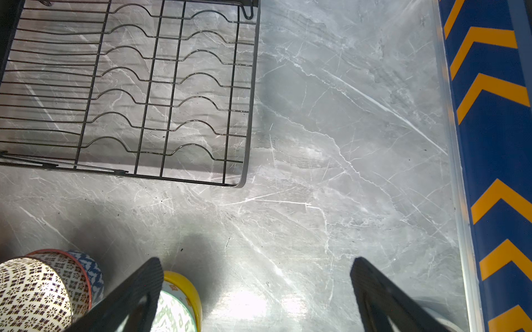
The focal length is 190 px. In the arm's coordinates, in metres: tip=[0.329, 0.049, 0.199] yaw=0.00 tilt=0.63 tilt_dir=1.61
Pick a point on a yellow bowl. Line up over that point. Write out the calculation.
Yellow bowl: pixel (174, 278)
Going straight down, the gripper lands at: (261, 218)
Error right in the picture ≈ -0.104 m
Error up in the picture ≈ -0.060 m
Picture right, in the arm's axes = (cos(yaw), sin(yaw)) = (cos(0.00), sin(0.00)) = (1.000, 0.000)
Picture up, in the arm's axes = (-sin(yaw), cos(yaw)) = (0.000, 1.000)
Move = error right * picture right + error up * picture up = -0.104 * (1.000, 0.000) + (-0.060) * (0.000, 1.000) = (-0.104, -0.060) m
Target = tip + move = (0.329, 0.049) + (-0.104, -0.060) = (0.225, -0.011) m
Length of the move = sqrt((-0.104)^2 + (-0.060)^2) = 0.120 m
Already lined up (within 0.02 m)? 0.120 >= 0.02, so no
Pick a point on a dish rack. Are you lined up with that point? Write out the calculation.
Dish rack: pixel (128, 82)
Going straight down, the gripper lands at: (261, 218)
Error right in the picture ≈ -0.218 m
Error up in the picture ≈ 0.205 m
Picture right, in the arm's axes = (cos(yaw), sin(yaw)) = (cos(0.00), sin(0.00)) = (1.000, 0.000)
Picture up, in the arm's axes = (-sin(yaw), cos(yaw)) = (0.000, 1.000)
Move = error right * picture right + error up * picture up = -0.218 * (1.000, 0.000) + 0.205 * (0.000, 1.000) = (-0.218, 0.205) m
Target = tip + move = (0.329, 0.049) + (-0.218, 0.205) = (0.111, 0.254) m
Length of the move = sqrt((-0.218)^2 + 0.205^2) = 0.299 m
Lined up (within 0.02 m)? 0.299 >= 0.02, so no
